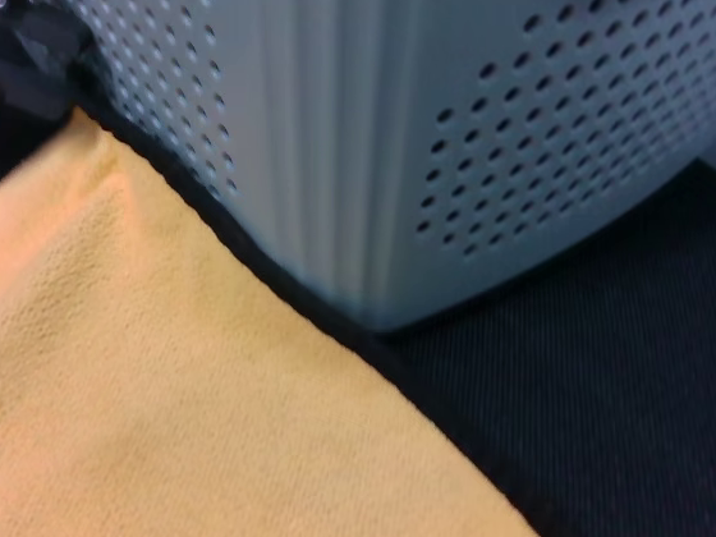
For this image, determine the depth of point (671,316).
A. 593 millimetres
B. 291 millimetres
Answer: B.
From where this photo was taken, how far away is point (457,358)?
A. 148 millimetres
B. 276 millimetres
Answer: B.
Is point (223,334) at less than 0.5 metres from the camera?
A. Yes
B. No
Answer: A.
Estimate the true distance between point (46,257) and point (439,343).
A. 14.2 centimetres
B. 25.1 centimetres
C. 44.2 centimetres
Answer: A.
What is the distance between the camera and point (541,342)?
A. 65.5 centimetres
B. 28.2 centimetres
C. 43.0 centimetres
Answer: B.
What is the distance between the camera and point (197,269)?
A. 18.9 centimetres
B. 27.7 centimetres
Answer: B.
